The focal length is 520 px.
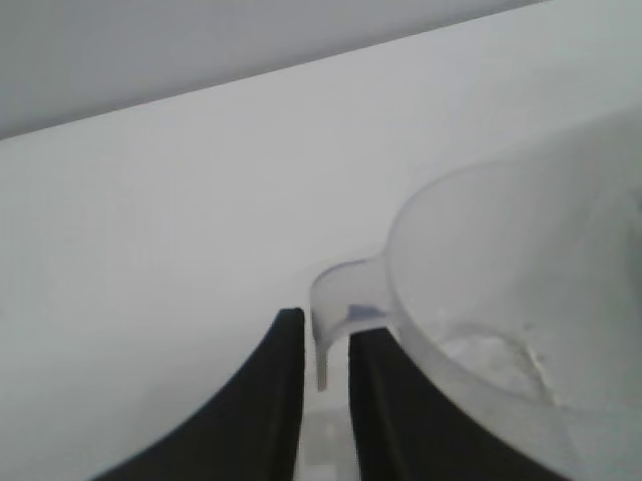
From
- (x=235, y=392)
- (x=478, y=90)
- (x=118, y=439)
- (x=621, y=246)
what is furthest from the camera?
(x=478, y=90)

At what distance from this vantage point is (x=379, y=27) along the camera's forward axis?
0.375 m

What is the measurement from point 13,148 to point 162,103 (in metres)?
0.084

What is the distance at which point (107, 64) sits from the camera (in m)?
0.314

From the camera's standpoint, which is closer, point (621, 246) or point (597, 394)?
point (597, 394)

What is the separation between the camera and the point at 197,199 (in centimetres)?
24.7

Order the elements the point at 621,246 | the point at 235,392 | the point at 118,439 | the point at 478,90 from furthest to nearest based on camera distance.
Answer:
the point at 478,90 → the point at 621,246 → the point at 118,439 → the point at 235,392

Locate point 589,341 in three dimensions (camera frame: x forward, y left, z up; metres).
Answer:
(0.179, -0.090, -0.039)

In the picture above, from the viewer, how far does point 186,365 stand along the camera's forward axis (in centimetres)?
17.9

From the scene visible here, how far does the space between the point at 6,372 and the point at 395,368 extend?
15.4 centimetres

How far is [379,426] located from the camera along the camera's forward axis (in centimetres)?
7.4

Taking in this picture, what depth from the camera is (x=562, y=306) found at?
0.191m

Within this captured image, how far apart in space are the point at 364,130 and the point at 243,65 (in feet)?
0.380

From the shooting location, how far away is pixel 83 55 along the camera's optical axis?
305 mm

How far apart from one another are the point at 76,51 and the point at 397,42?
0.208m

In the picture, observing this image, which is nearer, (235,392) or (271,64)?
(235,392)

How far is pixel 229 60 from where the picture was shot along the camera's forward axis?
13.56 inches

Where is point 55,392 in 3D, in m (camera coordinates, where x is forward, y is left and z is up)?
(0.174, 0.091, -0.055)

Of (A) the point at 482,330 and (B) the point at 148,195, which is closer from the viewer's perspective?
(A) the point at 482,330

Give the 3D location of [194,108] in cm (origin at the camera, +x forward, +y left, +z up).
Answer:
(31.2, 8.0, 7.1)

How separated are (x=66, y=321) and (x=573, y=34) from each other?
358 mm

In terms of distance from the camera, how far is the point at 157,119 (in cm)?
30.4

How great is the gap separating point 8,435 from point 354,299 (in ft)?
0.398
